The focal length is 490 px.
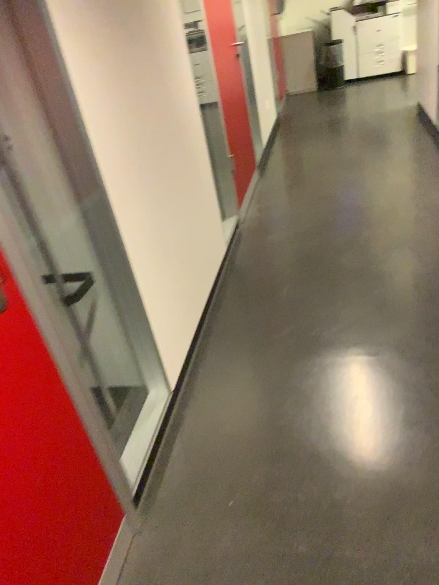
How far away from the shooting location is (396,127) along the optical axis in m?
4.69

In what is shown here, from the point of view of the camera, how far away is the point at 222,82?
3.28 metres

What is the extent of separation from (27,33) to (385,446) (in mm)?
1627

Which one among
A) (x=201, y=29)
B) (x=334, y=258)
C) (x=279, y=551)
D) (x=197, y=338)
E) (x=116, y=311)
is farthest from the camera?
(x=201, y=29)

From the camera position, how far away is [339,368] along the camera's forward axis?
6.57ft

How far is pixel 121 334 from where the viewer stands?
70.0 inches

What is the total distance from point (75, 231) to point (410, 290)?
1.60 m

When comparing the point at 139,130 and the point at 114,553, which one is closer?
the point at 114,553

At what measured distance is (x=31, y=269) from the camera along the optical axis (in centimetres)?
114

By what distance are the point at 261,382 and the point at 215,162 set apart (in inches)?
64.5

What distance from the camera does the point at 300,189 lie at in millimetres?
3788

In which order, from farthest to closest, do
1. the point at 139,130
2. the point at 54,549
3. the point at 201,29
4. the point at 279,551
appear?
the point at 201,29 > the point at 139,130 > the point at 279,551 > the point at 54,549

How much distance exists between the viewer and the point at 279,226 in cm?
330

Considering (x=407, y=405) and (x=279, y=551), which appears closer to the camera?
(x=279, y=551)

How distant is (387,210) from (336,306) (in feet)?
3.72

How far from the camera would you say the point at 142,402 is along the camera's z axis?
6.13 ft

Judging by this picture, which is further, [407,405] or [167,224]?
[167,224]

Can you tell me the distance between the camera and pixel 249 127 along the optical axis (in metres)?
4.63

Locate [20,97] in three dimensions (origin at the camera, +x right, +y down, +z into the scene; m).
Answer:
(-0.57, -0.56, 1.40)

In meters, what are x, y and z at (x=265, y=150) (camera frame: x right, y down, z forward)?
(0.46, -1.42, 4.87)

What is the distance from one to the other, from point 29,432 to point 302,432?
39.6 inches

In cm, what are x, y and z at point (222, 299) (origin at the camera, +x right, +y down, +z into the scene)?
(1, 4, 262)

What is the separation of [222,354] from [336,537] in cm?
98
